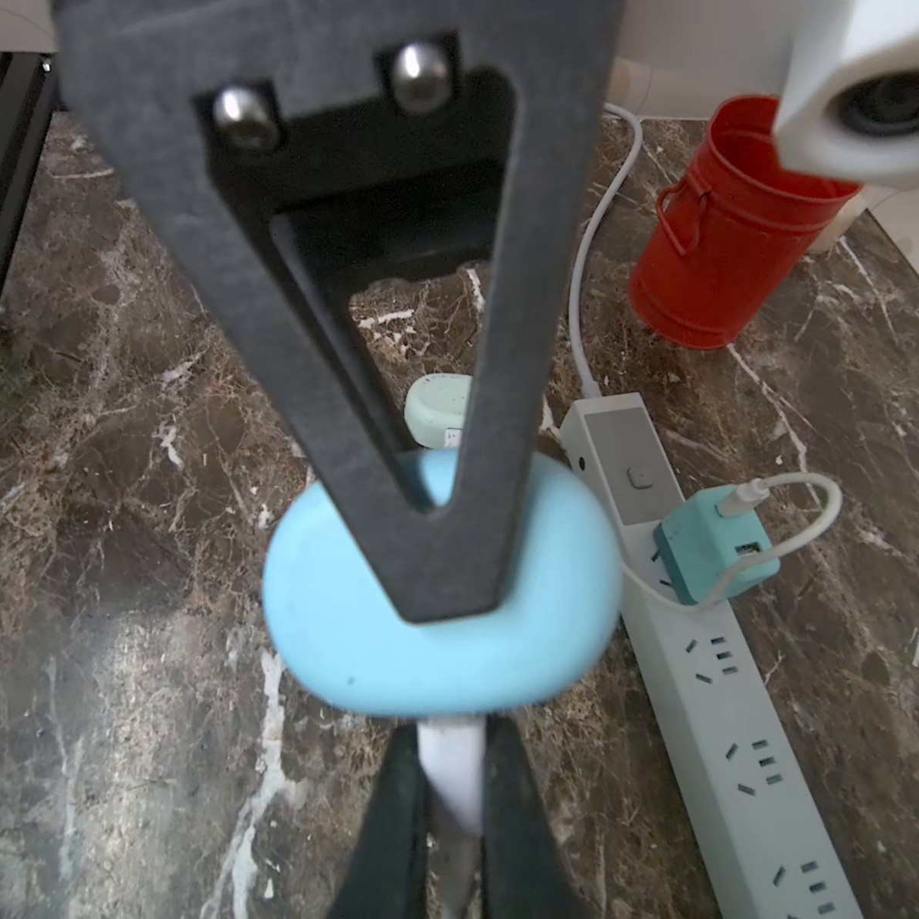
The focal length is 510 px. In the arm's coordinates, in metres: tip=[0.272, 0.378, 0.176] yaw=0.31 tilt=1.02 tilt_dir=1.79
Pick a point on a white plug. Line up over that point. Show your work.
White plug: pixel (452, 785)
Going straight down, the gripper lands at: (456, 750)
Gap right in the picture ≈ -0.003 m
Gap up in the picture ≈ -0.005 m
Picture right, in the arm's axes = (cos(yaw), sin(yaw)) = (cos(0.31), sin(0.31)) = (0.952, 0.305)
Picture up, in the arm's axes = (-sin(yaw), cos(yaw)) = (-0.305, 0.952)
Move = gap right * picture right + gap up * picture up = -0.003 * (0.952, 0.305) + (-0.005) * (-0.305, 0.952) = (-0.001, -0.006) m
New position = tip + move = (0.272, 0.378) + (-0.001, -0.006) = (0.271, 0.372) m
Distance to move = sqrt((-0.001)^2 + (-0.006)^2) = 0.006 m
Lined up before moving (within 0.02 m)? 0.006 < 0.02, so yes
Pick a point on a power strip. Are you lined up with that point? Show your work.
Power strip: pixel (730, 676)
Going straight down, the gripper lands at: (456, 750)
Gap right in the picture ≈ 0.148 m
Gap up in the picture ≈ 0.038 m
Picture right, in the arm's axes = (cos(yaw), sin(yaw)) = (cos(0.31), sin(0.31)) = (0.952, 0.305)
Picture up, in the arm's axes = (-sin(yaw), cos(yaw)) = (-0.305, 0.952)
Move = gap right * picture right + gap up * picture up = 0.148 * (0.952, 0.305) + 0.038 * (-0.305, 0.952) = (0.129, 0.081) m
New position = tip + move = (0.272, 0.378) + (0.129, 0.081) = (0.401, 0.459) m
Distance to move = sqrt(0.129^2 + 0.081^2) = 0.152 m
Lined up (within 0.02 m)? 0.152 >= 0.02, so no
